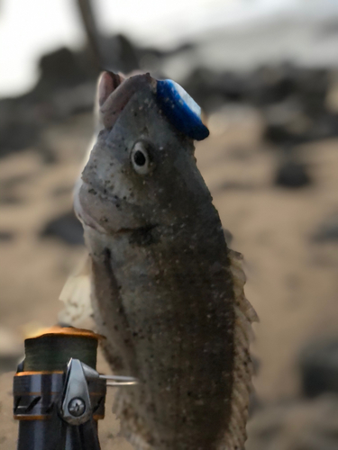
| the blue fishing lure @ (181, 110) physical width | 1.8cm |
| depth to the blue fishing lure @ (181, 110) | 40.9cm |
